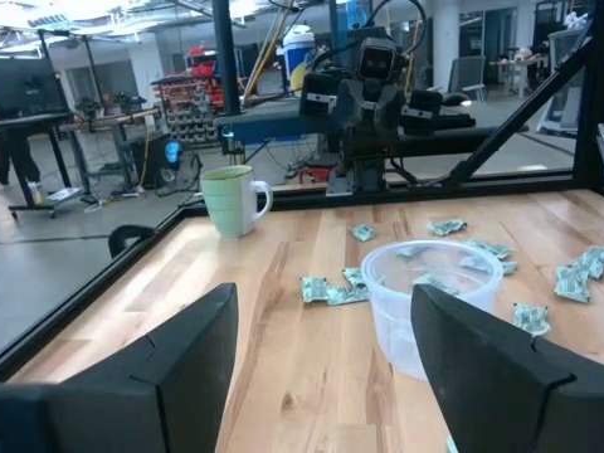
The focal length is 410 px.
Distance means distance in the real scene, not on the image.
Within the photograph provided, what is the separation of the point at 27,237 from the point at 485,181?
3.195 metres

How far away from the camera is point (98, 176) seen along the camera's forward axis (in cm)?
368.9

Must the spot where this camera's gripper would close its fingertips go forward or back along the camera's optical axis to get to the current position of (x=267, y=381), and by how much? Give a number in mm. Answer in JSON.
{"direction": "forward", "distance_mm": 189}

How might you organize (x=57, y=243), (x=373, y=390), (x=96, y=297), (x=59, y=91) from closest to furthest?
1. (x=373, y=390)
2. (x=96, y=297)
3. (x=57, y=243)
4. (x=59, y=91)

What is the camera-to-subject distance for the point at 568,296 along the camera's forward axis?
343mm

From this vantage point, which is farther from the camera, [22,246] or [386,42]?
[22,246]

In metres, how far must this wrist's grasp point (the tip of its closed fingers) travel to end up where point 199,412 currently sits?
0.046

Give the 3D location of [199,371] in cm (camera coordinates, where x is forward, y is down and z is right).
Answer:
(7.3, 2.6, -1.9)

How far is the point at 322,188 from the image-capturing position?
0.656 metres

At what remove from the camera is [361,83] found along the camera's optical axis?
1.726 feet

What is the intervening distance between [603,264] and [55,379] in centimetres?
48.7

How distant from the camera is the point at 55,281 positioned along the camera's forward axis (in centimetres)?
220.1

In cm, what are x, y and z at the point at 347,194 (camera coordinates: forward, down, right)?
(61.2, -4.8, 6.8)

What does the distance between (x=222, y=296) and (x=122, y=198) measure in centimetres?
362.5

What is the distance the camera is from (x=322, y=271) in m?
0.430

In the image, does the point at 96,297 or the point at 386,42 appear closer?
the point at 96,297

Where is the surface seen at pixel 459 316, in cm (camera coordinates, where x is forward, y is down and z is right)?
(8.5, 1.9, 3.3)

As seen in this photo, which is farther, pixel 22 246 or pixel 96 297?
pixel 22 246

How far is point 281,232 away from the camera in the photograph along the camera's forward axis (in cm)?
52.9

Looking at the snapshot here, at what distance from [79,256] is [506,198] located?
252.9cm

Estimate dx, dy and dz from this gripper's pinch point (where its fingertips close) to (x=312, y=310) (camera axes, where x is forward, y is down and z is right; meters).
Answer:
(0.263, 0.056, 0.003)

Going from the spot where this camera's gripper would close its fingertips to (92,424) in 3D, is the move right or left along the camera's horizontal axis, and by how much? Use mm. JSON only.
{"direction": "left", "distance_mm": 28}

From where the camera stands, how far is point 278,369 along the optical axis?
0.309m

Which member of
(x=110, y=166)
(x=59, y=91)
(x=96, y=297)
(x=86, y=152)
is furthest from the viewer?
(x=86, y=152)

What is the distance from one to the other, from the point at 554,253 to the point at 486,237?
0.219 ft

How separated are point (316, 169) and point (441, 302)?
65.9cm

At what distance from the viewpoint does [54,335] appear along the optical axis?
1.269 ft
